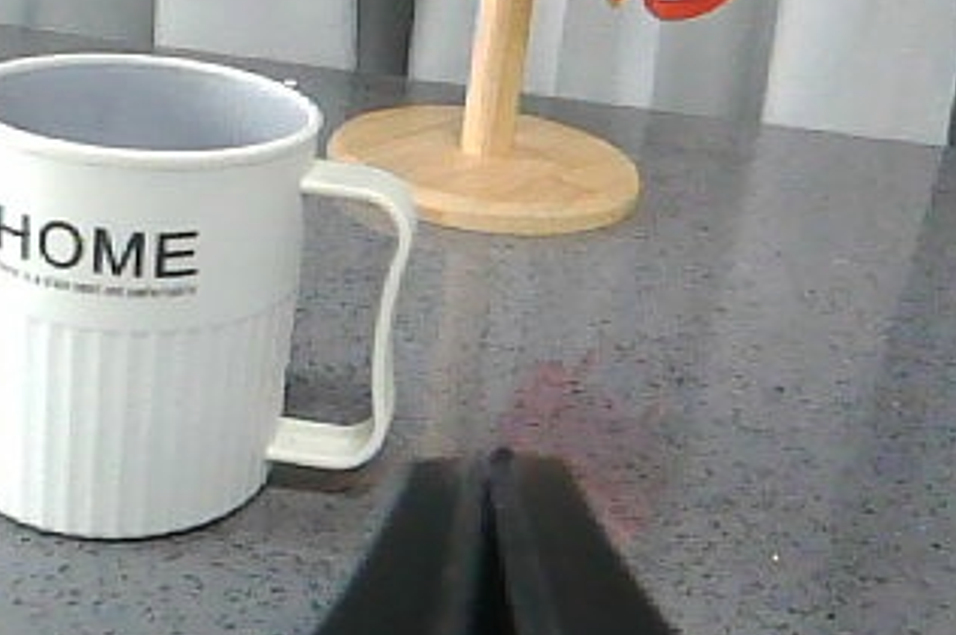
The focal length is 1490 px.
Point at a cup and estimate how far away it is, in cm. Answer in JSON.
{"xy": [131, 188], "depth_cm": 31.1}
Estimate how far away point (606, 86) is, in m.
0.76
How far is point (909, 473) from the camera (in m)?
0.43
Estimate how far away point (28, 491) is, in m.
0.34
